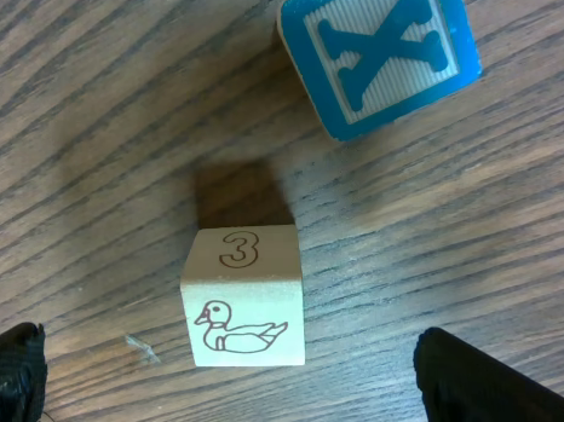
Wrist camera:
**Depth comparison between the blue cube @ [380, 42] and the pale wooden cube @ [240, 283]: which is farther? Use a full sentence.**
Of the blue cube @ [380, 42] and the pale wooden cube @ [240, 283], the more distant from the viewpoint is the pale wooden cube.

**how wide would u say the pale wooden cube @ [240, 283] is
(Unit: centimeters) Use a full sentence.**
The real-world width of the pale wooden cube @ [240, 283] is close to 2.9 centimeters.

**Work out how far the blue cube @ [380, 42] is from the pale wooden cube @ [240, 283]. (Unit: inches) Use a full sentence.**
The estimated distance from the pale wooden cube @ [240, 283] to the blue cube @ [380, 42] is 2.4 inches.

